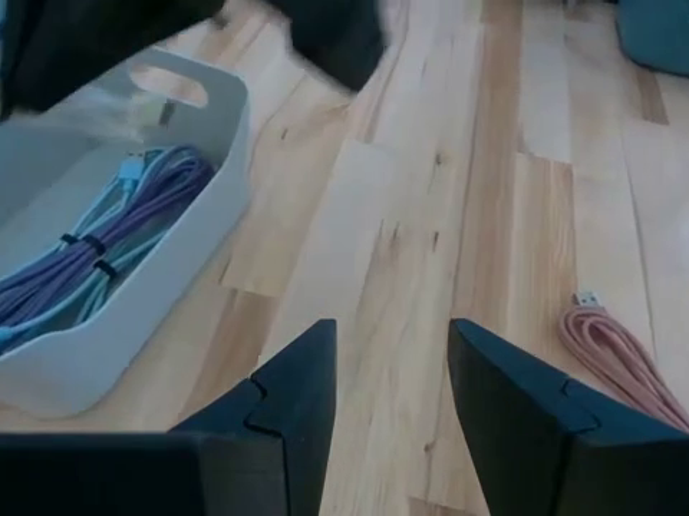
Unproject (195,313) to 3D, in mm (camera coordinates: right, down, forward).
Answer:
(-84, 31, 265)

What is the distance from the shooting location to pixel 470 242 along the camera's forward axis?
1.010 feet

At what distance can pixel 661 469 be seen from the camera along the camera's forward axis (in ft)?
0.14

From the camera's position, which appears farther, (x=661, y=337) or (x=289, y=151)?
(x=289, y=151)

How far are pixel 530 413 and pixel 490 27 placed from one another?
0.50 meters

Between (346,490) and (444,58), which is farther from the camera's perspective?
(444,58)

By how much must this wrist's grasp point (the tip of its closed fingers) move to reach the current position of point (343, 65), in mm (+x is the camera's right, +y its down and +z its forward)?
(-12, -81, 39)

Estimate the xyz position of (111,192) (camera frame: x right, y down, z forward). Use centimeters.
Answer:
(-15.0, -4.2, 30.2)

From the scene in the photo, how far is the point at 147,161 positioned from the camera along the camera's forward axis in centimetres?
30.7

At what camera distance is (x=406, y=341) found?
0.26 metres

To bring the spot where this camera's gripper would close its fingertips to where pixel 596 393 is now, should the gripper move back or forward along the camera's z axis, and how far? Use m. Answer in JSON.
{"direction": "back", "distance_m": 0.040}

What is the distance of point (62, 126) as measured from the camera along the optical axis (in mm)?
308

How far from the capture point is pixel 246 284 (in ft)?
0.91

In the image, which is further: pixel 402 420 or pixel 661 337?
pixel 661 337

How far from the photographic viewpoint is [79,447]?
3.5cm

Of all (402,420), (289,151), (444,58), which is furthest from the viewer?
(444,58)

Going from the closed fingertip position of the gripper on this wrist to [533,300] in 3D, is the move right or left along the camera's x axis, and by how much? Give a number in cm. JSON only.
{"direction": "right", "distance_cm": 10.4}

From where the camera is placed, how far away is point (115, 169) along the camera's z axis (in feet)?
1.06

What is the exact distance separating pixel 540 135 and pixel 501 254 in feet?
0.45

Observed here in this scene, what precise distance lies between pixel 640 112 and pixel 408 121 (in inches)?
8.39

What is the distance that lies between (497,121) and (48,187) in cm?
34.0

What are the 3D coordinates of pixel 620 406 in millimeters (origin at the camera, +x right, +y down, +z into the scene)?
(39, 21, 65)

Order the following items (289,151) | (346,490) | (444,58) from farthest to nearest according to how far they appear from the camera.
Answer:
(444,58)
(289,151)
(346,490)

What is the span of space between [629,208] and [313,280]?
0.24 m

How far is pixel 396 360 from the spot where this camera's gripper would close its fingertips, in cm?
15.2

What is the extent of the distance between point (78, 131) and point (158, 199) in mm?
92

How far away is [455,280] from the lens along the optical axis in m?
0.29
